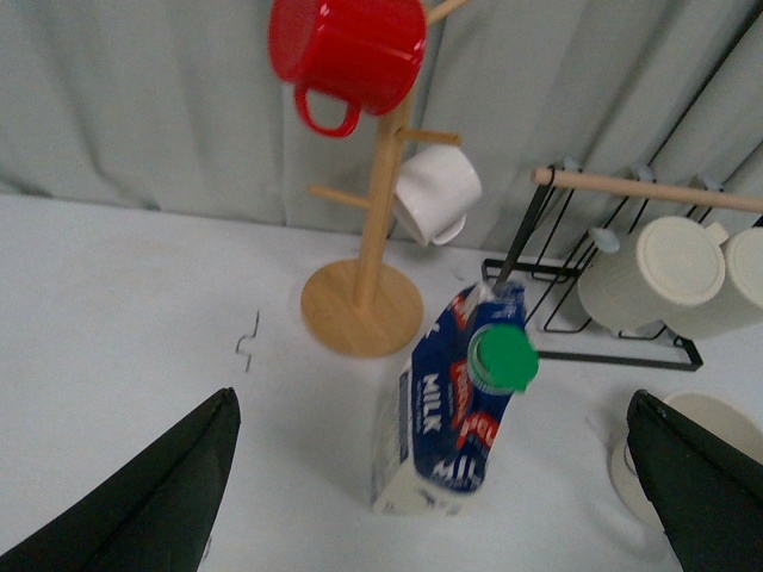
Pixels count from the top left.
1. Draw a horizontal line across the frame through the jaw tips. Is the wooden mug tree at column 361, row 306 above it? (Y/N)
Y
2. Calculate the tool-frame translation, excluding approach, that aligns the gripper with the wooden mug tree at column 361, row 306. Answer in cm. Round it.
Left by 3 cm and down by 18 cm
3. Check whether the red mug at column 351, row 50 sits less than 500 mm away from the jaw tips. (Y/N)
Y
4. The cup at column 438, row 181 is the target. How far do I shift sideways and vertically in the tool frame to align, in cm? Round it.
Right by 4 cm and down by 5 cm
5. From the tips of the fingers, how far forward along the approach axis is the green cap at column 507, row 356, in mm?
97 mm
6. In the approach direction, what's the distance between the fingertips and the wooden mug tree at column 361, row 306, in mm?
330 mm
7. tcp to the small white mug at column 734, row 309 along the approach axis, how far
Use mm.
253 mm
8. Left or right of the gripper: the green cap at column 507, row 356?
Right
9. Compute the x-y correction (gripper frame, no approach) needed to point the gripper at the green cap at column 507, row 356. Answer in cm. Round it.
Right by 5 cm and down by 6 cm
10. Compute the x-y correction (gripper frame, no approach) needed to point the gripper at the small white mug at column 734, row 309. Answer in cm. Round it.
Right by 28 cm and down by 14 cm
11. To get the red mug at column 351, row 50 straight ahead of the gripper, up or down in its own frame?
Up
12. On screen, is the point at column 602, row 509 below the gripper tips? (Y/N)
Y
